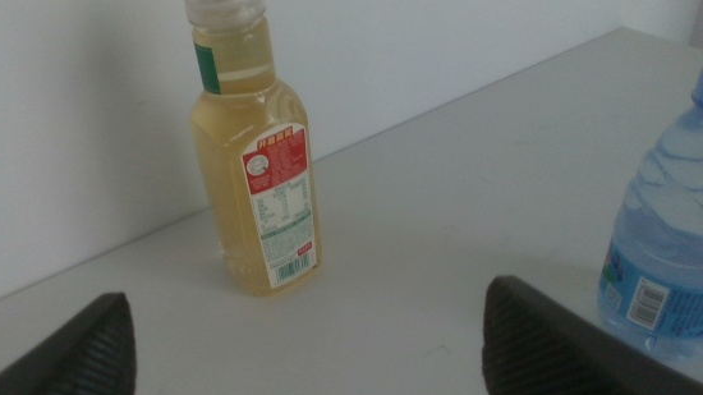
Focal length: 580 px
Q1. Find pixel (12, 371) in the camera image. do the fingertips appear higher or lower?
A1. higher

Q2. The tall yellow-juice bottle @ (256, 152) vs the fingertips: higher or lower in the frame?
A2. higher

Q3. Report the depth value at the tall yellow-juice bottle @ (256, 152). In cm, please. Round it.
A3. 32 cm

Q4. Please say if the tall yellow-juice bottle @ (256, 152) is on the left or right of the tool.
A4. left

